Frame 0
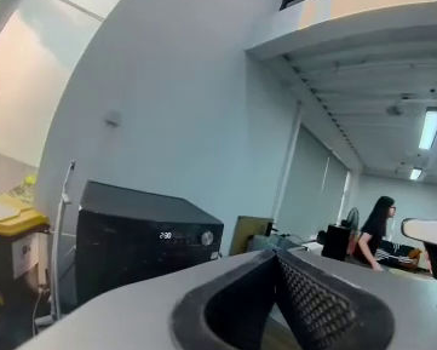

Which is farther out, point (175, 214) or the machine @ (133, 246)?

point (175, 214)

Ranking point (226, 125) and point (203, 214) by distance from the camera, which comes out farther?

point (226, 125)

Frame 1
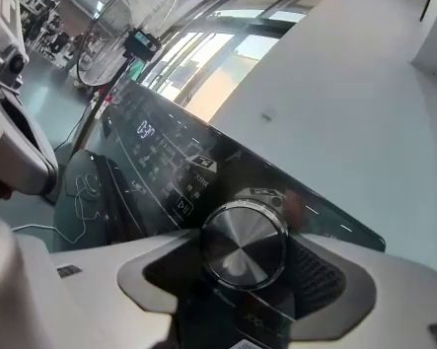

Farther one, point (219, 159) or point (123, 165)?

point (123, 165)

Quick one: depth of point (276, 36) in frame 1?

around 140.1 cm

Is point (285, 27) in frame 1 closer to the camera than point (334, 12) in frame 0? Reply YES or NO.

NO

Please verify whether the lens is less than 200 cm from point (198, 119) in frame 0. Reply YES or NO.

YES

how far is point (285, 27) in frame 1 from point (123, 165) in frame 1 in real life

around 239.6 cm

